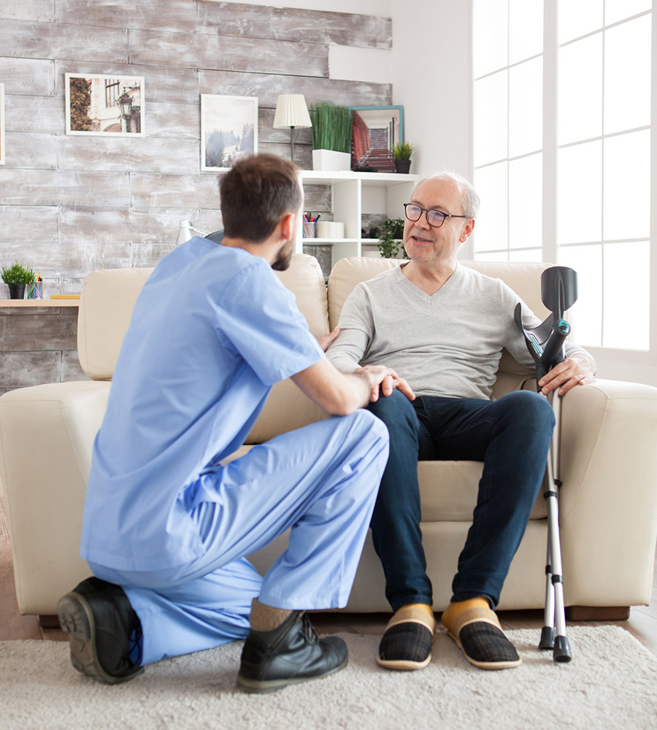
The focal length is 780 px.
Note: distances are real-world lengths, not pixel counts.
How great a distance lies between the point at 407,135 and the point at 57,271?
8.14ft

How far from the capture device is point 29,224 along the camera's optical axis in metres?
4.76

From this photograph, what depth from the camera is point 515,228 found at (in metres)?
4.27

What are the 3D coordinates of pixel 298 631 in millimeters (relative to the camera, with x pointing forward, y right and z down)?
(1543, -58, 524)

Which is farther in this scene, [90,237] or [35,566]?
[90,237]

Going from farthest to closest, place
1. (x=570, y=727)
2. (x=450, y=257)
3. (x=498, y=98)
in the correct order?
(x=498, y=98) > (x=450, y=257) > (x=570, y=727)

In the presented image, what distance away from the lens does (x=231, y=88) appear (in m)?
5.08

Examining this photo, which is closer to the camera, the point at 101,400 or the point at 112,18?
the point at 101,400

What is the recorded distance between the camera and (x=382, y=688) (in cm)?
153

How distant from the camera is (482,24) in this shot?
14.6 feet

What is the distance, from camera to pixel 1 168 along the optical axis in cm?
470

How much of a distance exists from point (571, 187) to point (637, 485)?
2.25 m

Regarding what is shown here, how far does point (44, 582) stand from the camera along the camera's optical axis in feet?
6.03

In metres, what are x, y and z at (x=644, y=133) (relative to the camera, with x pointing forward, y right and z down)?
(3.29, 1.32, -0.97)

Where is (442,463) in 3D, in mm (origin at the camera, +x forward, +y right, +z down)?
(1909, 277, 241)

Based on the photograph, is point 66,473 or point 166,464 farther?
point 66,473

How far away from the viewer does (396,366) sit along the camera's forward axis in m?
2.18

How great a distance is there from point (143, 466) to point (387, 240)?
3925 mm

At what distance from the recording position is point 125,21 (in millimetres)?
4855

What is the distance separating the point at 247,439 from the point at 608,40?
252 centimetres

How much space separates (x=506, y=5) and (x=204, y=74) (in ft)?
6.30

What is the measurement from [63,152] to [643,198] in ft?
11.0

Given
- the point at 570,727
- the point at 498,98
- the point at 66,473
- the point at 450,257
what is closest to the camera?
the point at 570,727
